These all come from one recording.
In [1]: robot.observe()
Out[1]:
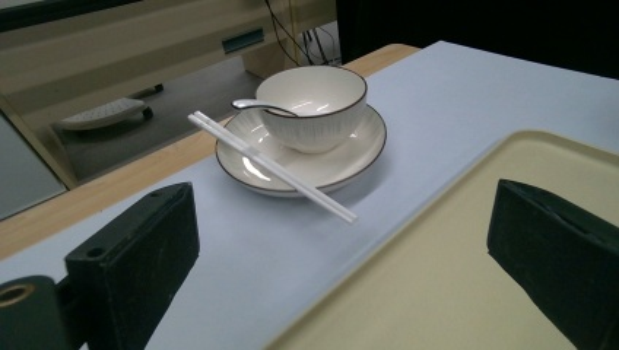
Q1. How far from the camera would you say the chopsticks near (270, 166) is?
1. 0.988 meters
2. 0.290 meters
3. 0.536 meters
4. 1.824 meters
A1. 2. 0.290 meters

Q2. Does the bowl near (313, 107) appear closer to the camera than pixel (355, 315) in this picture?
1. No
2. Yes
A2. 1. No

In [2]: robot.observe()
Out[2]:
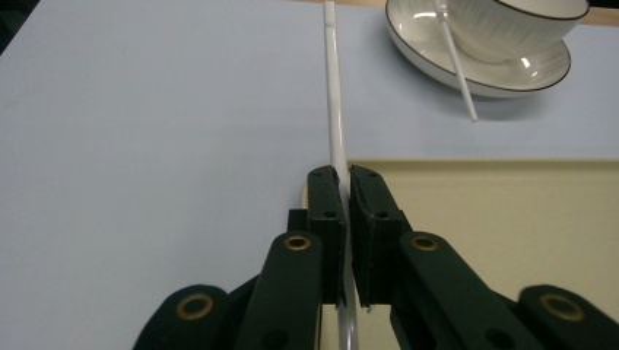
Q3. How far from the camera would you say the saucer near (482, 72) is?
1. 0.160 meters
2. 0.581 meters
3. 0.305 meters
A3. 3. 0.305 meters

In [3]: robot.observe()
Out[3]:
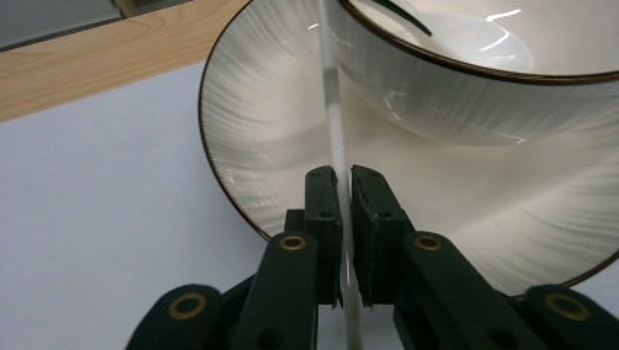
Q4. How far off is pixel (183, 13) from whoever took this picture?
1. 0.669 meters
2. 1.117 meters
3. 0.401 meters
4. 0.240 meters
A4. 4. 0.240 meters

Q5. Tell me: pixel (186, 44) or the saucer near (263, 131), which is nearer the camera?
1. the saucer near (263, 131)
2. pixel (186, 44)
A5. 1. the saucer near (263, 131)

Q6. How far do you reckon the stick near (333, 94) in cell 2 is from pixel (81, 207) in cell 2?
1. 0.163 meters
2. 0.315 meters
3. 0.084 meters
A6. 1. 0.163 meters

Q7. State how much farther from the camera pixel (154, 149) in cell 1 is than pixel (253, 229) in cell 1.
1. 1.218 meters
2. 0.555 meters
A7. 1. 1.218 meters

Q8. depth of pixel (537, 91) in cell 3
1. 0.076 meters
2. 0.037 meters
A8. 1. 0.076 meters

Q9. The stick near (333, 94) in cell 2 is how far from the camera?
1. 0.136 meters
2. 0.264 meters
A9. 1. 0.136 meters

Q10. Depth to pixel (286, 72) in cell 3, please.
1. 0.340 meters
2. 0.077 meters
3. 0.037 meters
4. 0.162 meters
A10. 4. 0.162 meters

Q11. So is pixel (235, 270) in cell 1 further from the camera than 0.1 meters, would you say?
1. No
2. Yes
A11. 2. Yes

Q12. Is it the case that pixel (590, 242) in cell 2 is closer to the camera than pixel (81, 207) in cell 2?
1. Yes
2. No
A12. 2. No

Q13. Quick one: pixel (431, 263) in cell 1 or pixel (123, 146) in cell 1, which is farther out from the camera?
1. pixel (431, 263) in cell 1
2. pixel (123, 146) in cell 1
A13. 2. pixel (123, 146) in cell 1

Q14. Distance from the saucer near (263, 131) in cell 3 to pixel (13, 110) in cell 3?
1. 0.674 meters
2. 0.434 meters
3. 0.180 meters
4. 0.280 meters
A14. 3. 0.180 meters

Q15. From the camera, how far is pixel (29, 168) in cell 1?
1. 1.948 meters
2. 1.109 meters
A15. 2. 1.109 meters

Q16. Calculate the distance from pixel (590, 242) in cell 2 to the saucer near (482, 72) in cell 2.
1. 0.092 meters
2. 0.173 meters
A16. 2. 0.173 meters

